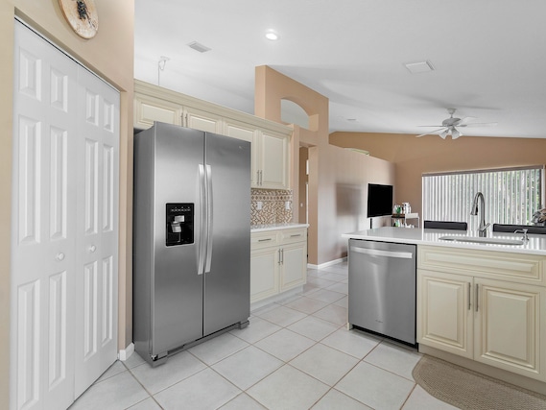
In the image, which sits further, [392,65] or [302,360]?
[392,65]

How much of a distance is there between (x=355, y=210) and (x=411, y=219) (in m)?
2.29

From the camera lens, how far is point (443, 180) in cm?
724

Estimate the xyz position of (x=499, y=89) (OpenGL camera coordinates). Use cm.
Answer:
(290, 147, -359)

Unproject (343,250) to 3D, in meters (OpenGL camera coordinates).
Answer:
(1.47, -0.94, -5.96)

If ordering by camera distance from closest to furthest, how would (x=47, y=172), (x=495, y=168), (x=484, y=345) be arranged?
(x=47, y=172) → (x=484, y=345) → (x=495, y=168)

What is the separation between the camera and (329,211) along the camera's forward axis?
5507 mm

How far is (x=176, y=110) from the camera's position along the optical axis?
285 cm

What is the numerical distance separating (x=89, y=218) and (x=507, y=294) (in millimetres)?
2743

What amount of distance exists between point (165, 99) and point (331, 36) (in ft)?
5.93

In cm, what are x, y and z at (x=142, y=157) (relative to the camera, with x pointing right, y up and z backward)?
(-101, 37, -228)

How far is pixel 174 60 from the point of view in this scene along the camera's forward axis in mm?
4020

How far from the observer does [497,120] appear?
16.3ft

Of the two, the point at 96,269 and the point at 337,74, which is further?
the point at 337,74

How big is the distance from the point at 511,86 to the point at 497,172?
12.5 feet

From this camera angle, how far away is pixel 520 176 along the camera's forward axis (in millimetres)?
6203

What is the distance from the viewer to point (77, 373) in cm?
176

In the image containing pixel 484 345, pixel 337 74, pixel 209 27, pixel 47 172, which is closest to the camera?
pixel 47 172

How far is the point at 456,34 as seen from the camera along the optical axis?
2.56m

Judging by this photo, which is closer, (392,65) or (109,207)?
(109,207)

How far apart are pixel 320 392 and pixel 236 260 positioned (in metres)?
1.26

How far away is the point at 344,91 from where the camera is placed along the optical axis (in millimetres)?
4672

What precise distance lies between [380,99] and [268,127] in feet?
7.20
